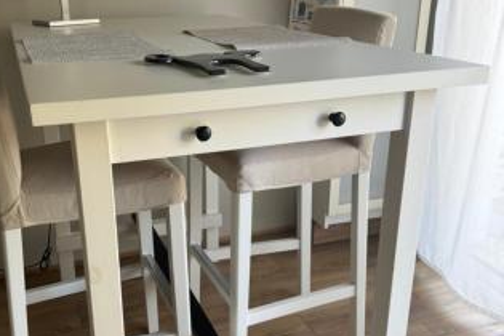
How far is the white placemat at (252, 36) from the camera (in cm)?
142.9
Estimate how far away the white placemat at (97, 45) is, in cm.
129.4
